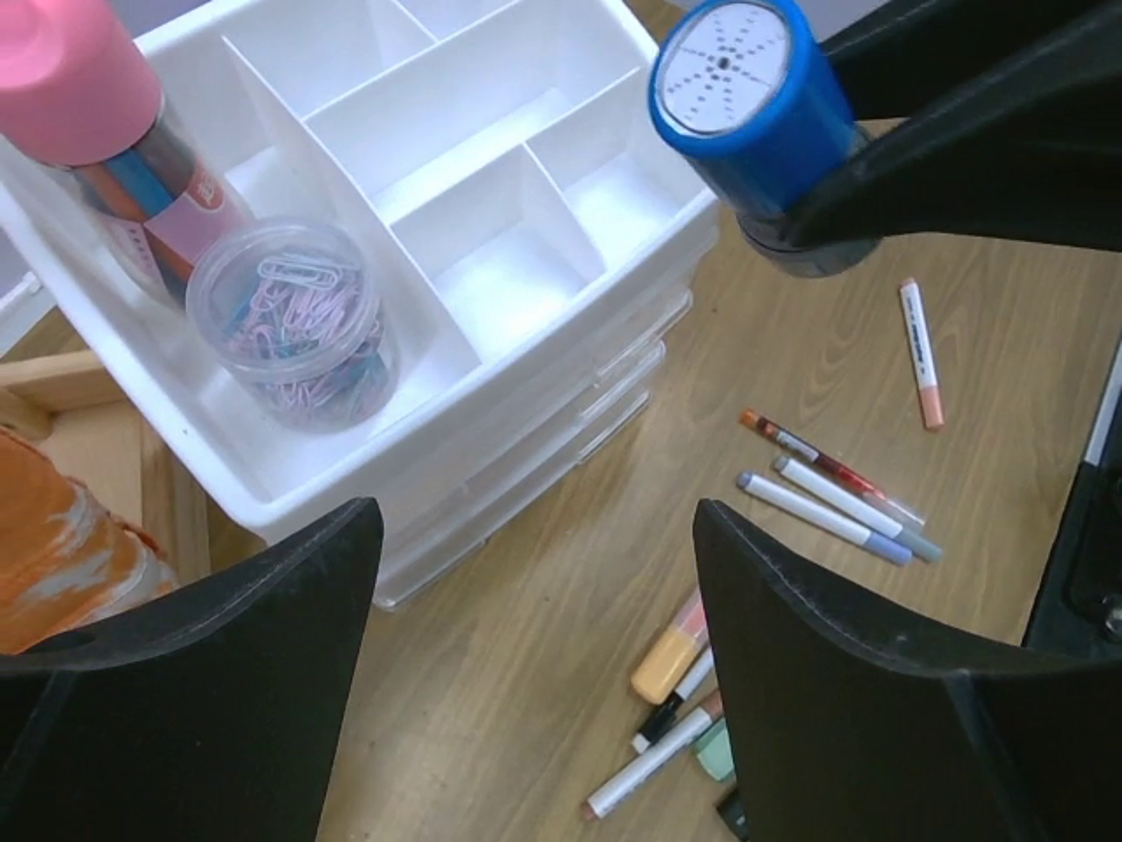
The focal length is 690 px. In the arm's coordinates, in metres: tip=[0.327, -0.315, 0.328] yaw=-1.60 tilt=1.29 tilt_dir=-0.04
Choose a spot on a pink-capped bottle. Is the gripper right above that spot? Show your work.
Pink-capped bottle: at (83, 109)
Where the gripper would land: (536, 656)
Offset right in the image: about -0.118 m
Offset up in the image: about 0.104 m
Image right, in the arm's axes = (cos(yaw), sin(yaw)) = (cos(-1.60), sin(-1.60)) = (-0.029, -1.000)
Image up, in the arm's axes = (-sin(yaw), cos(yaw)) = (1.000, -0.029)
Move = offset right * image right + offset up * image up = -0.118 * (-0.029, -1.000) + 0.104 * (1.000, -0.029) = (0.107, 0.115) m
Target = tip + move = (0.327, -0.315) + (0.107, 0.115) = (0.434, -0.200) m
Length of the move = sqrt(0.107^2 + 0.115^2) = 0.157 m
Lined up (within 0.02 m)? 0.157 >= 0.02, so no
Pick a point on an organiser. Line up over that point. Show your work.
Organiser: at (474, 135)
Where the gripper would land: (536, 656)
Offset right in the image: about -0.031 m
Offset up in the image: about 0.207 m
Image right, in the arm's axes = (cos(yaw), sin(yaw)) = (cos(-1.60), sin(-1.60)) = (-0.029, -1.000)
Image up, in the arm's axes = (-sin(yaw), cos(yaw)) = (1.000, -0.029)
Move = offset right * image right + offset up * image up = -0.031 * (-0.029, -1.000) + 0.207 * (1.000, -0.029) = (0.208, 0.025) m
Target = tip + move = (0.327, -0.315) + (0.208, 0.025) = (0.535, -0.290) m
Length of the move = sqrt(0.208^2 + 0.025^2) = 0.209 m
Already lined up (within 0.02 m)? 0.209 >= 0.02, so no
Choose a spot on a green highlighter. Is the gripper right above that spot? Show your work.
Green highlighter: at (714, 753)
Where the gripper would land: (536, 656)
Offset right in the image: about 0.106 m
Offset up in the image: about -0.056 m
Image right, in the arm's axes = (cos(yaw), sin(yaw)) = (cos(-1.60), sin(-1.60)) = (-0.029, -1.000)
Image up, in the arm's axes = (-sin(yaw), cos(yaw)) = (1.000, -0.029)
Move = offset right * image right + offset up * image up = 0.106 * (-0.029, -1.000) + (-0.056) * (1.000, -0.029) = (-0.059, -0.104) m
Target = tip + move = (0.327, -0.315) + (-0.059, -0.104) = (0.268, -0.419) m
Length of the move = sqrt((-0.059)^2 + (-0.104)^2) = 0.120 m
Lined up (within 0.02 m)? 0.120 >= 0.02, so no
